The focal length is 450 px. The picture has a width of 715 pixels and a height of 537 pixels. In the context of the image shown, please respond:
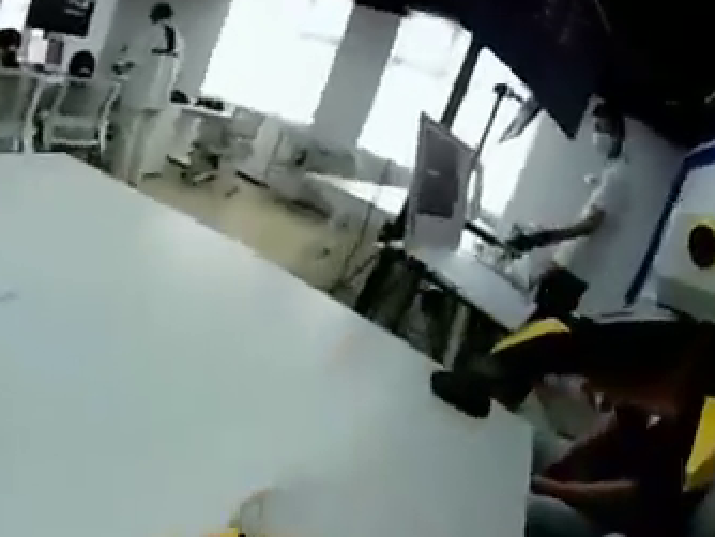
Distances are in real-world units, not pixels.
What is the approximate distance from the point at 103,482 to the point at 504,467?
0.450 m

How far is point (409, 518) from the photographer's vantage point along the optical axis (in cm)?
35.3

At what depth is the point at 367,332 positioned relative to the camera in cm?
68.4

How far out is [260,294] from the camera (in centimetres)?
64.3

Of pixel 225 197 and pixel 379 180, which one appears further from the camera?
pixel 379 180

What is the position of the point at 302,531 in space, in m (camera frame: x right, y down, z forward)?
(-0.032, 0.191, 0.291)

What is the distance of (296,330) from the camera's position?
1.939ft

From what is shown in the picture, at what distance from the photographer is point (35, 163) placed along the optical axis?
798mm

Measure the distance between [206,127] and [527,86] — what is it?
438.7cm

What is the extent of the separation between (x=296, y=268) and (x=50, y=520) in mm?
3097

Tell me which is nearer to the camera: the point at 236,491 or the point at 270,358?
the point at 236,491

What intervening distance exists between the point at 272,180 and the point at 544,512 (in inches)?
180.85

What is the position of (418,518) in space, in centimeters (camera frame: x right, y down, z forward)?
(6.5, 21.7, 35.9)

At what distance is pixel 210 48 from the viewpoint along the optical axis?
5.249 meters

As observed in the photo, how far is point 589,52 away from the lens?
905mm

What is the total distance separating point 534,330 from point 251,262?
58.8 centimetres

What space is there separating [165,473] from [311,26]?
5589 mm

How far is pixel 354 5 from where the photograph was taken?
4765 mm

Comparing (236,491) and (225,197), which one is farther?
(225,197)

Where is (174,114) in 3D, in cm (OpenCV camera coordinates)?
(-164.9, -151.0, 388.3)

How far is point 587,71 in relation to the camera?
3.059ft

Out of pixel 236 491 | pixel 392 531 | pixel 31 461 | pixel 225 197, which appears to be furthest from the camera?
pixel 225 197

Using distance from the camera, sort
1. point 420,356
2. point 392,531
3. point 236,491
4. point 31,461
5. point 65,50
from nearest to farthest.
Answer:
point 31,461, point 236,491, point 392,531, point 420,356, point 65,50
